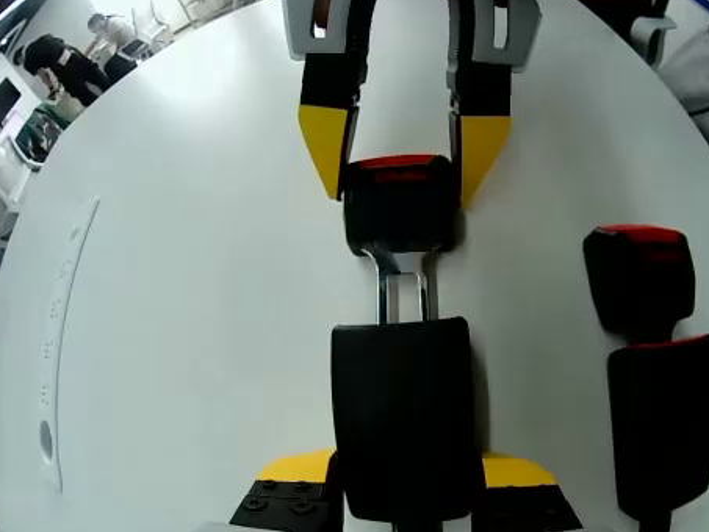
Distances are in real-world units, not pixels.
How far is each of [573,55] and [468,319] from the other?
246 millimetres

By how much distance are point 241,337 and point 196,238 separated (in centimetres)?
7.9

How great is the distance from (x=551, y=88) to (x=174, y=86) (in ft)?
1.354

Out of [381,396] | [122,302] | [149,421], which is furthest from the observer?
[122,302]

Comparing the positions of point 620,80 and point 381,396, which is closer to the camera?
point 381,396

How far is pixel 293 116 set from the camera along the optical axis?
22.0 centimetres

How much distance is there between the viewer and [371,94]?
20.9 centimetres

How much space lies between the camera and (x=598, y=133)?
0.502 feet

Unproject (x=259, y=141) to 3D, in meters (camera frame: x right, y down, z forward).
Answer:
(-0.069, -0.088, 0.218)

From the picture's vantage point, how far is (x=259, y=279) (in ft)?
0.554

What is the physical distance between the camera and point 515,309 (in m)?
0.128

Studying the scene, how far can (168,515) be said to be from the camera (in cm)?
12.9

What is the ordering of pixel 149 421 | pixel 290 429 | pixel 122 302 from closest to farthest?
pixel 290 429 < pixel 149 421 < pixel 122 302

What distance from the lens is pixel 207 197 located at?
0.209 m

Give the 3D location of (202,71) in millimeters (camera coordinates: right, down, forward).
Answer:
(-193, -238, 326)

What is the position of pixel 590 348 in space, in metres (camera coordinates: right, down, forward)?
(0.099, 0.034, 0.111)

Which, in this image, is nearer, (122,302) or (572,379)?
(572,379)

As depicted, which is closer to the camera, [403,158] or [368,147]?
[403,158]

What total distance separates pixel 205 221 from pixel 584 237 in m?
0.217

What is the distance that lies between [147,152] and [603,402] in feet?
1.303

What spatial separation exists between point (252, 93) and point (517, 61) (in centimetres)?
22.6

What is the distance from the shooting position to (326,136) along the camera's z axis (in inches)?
5.17

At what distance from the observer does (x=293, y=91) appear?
0.236 m
